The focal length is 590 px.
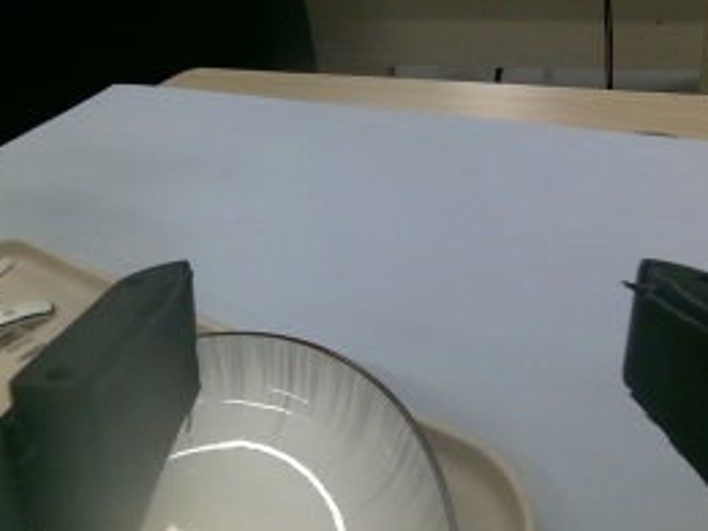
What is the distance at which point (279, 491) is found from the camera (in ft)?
0.68

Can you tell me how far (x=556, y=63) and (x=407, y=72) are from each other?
44.6 cm

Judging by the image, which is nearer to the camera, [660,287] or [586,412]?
[660,287]

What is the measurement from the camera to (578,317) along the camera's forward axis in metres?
0.24

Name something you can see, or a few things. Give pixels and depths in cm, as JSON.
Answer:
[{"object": "plate", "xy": [303, 475], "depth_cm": 21.0}]

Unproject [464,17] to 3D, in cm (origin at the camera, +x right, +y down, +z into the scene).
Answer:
(29.3, -65.8, 155.4)

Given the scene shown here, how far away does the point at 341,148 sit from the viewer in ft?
1.35

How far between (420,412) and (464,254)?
0.317 feet

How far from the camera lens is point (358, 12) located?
171.6 cm

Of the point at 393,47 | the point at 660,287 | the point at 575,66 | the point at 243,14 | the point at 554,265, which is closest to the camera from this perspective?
the point at 660,287

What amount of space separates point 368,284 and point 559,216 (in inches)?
4.08

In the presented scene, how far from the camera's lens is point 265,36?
4.108 ft

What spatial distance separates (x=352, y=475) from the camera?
0.674 ft

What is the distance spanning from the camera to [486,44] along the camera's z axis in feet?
5.16

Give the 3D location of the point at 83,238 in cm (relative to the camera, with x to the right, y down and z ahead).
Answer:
(-17.7, -1.8, 38.9)

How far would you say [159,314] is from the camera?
82mm

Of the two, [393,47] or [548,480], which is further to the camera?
[393,47]

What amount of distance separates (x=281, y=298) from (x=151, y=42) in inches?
34.39
